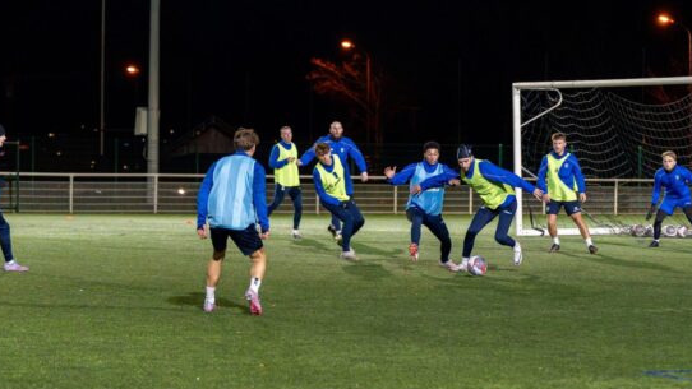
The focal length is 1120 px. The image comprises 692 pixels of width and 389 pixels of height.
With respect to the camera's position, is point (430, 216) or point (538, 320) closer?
point (538, 320)

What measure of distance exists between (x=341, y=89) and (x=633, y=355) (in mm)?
60640

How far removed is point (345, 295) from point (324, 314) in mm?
1632

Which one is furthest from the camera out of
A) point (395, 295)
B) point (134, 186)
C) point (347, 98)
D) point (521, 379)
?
point (347, 98)

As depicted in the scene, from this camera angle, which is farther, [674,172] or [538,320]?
[674,172]

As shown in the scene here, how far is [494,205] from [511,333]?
19.2 feet

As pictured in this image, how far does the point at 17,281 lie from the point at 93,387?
693cm

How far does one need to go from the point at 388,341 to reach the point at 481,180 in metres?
6.20

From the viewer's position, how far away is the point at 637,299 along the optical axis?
1168 cm

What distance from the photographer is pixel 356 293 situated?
39.8 feet

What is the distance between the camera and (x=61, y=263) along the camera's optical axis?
1574 centimetres

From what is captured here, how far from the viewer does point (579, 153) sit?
108 ft

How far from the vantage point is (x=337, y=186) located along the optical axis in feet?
57.3

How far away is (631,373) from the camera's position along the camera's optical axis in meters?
7.22

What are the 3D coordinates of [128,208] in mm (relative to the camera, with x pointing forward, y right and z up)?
(35928, -6924, -448)

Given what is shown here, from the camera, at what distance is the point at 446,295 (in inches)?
475

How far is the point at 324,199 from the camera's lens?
17454mm

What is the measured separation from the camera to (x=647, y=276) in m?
14.4

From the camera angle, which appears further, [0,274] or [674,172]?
[674,172]

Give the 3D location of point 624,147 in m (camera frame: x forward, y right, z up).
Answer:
(34.10, 8.53, 1.45)

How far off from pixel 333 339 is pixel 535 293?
4.12 m

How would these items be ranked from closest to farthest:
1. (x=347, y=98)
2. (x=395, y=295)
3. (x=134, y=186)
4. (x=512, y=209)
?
(x=395, y=295) < (x=512, y=209) < (x=134, y=186) < (x=347, y=98)

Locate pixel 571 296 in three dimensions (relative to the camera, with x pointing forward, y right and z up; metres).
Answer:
(11.94, 2.41, -1.09)
